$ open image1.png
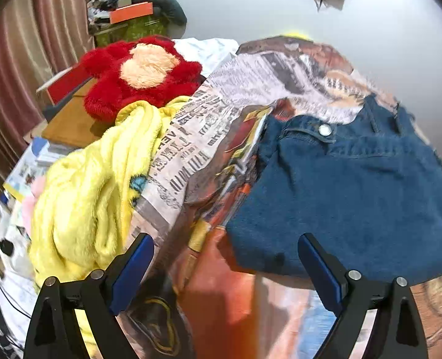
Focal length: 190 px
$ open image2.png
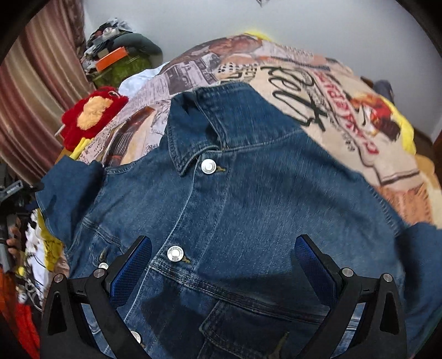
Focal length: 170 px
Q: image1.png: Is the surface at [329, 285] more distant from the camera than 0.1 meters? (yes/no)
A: No.
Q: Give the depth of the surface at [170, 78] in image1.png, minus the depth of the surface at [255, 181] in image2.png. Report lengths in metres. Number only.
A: 0.200
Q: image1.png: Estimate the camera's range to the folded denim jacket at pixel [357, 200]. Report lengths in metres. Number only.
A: 0.184
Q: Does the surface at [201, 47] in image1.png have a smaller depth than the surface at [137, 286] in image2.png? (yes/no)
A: No.
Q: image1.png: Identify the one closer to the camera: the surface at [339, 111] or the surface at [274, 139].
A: surface at [274, 139]
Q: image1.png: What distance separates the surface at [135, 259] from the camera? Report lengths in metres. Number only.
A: 0.084
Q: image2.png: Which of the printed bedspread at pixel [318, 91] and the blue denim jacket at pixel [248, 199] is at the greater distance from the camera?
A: printed bedspread
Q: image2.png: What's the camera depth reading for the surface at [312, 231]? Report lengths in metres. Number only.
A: 0.136
